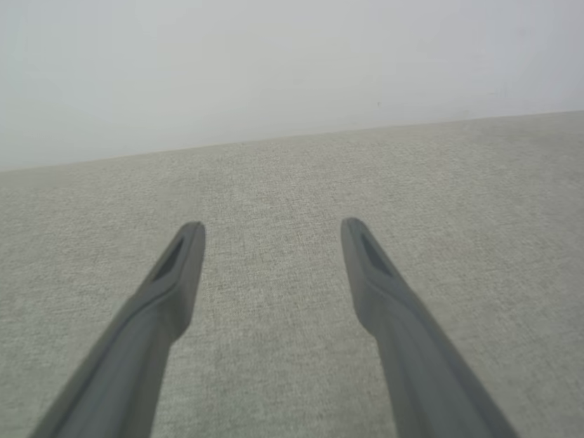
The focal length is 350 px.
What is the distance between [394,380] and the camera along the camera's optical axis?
68 mm

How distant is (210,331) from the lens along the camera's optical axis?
16.5 cm

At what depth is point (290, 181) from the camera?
274mm

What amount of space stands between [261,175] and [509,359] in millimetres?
205

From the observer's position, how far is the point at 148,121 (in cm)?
49.9

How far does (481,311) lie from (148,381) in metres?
0.158

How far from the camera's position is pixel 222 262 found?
0.201 m

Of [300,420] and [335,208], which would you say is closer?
[300,420]

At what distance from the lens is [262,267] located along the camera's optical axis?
0.196m

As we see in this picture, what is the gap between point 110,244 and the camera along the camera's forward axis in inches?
8.57

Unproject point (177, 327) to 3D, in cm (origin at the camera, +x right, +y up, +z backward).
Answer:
(-2.7, -2.6, -8.3)

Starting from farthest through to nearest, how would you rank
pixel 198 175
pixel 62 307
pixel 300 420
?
pixel 198 175 > pixel 62 307 > pixel 300 420

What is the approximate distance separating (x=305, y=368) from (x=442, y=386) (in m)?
0.098

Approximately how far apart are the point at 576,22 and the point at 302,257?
0.661 meters

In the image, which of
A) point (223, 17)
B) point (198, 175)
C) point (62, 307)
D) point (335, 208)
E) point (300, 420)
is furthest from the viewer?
point (223, 17)

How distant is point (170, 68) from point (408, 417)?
19.93 inches

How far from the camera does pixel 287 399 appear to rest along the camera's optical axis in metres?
0.140

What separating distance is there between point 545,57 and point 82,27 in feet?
2.332

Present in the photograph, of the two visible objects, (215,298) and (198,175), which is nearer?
(215,298)

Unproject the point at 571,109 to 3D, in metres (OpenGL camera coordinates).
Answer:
(0.531, 0.208, -0.622)

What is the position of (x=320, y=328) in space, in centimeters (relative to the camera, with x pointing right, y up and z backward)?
(1.4, -5.2, -16.4)

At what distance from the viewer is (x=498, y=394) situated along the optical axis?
5.45 inches
